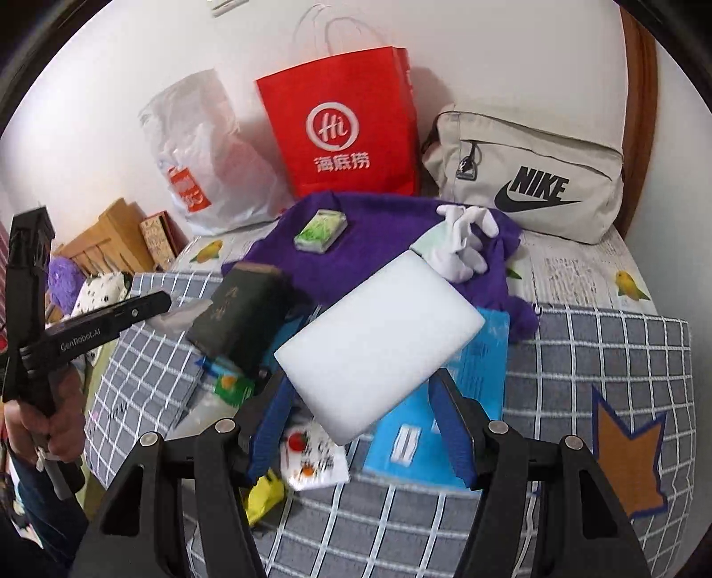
[request] I'd like to know which is nearer the camera: the blue tissue pack located at [412, 422] or the point at [525, 242].
[reply] The blue tissue pack located at [412, 422]
[request] the white sponge block located at [378, 347] further than 20cm from cam
[reply] Nope
[request] Which is at a greater distance from the camera, the point at [338, 130] or the printed card located at [311, 458]?
[reply] The point at [338, 130]
[request] the depth at the point at [133, 323]? Give it in centimeters. Round it.
[reply] 15cm
[request] the depth at the point at [455, 106]? Give it in centimeters. Round it.
[reply] 32cm
[request] Find the depth of the point at [252, 503]. Give it in centimeters. Round it.
[reply] 17cm
[request] Distance from the printed card located at [311, 458] to the blue tissue pack located at [412, 422]? Give it in centimeters. Round it.
[reply] 11cm
